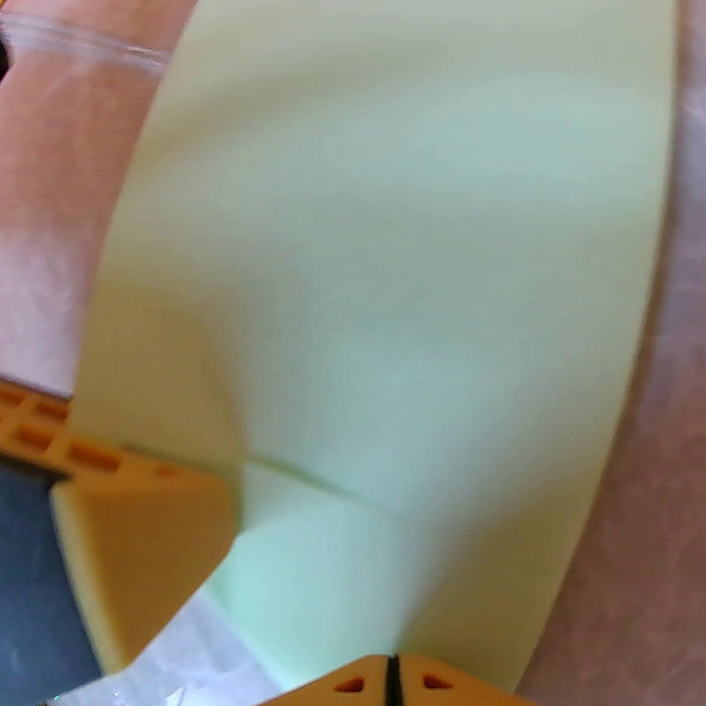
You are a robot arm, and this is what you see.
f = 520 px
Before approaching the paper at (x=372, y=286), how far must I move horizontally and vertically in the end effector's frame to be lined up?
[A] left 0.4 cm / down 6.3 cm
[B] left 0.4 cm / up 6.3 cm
[B] left 0.4 cm / up 6.3 cm
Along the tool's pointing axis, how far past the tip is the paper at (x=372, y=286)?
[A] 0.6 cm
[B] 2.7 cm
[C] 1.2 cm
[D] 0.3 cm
[B] 2.7 cm
